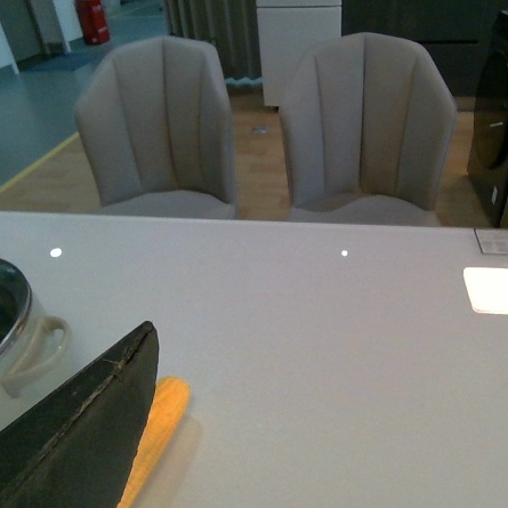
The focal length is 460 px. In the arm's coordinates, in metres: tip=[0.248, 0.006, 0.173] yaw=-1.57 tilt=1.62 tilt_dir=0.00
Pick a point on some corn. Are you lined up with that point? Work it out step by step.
Corn: pixel (156, 422)
Spot straight below the gripper: below the image
Gap right in the image: about -0.159 m
Gap up in the image: about 0.221 m
Image right, in the arm's axes = (cos(yaw), sin(yaw)) = (cos(-1.57), sin(-1.57)) = (0.001, -1.000)
Image up, in the arm's axes = (-sin(yaw), cos(yaw)) = (1.000, 0.001)
Move = gap right * image right + gap up * image up = -0.159 * (0.001, -1.000) + 0.221 * (1.000, 0.001) = (0.221, 0.159) m
Target = tip + move = (0.248, 0.006) + (0.221, 0.159) = (0.469, 0.165) m
Distance to move = sqrt(0.221^2 + 0.159^2) = 0.272 m
Lined up (within 0.02 m)? 0.272 >= 0.02, so no
